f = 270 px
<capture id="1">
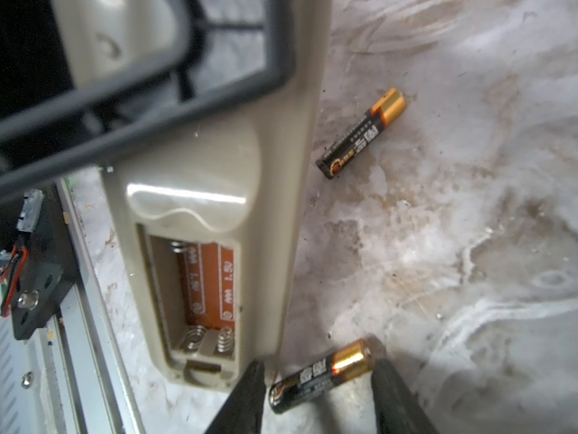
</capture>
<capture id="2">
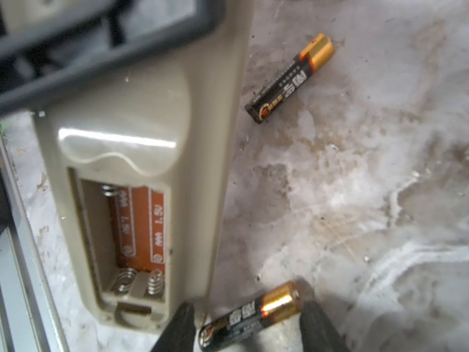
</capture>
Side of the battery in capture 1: right.
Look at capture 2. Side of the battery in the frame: right.
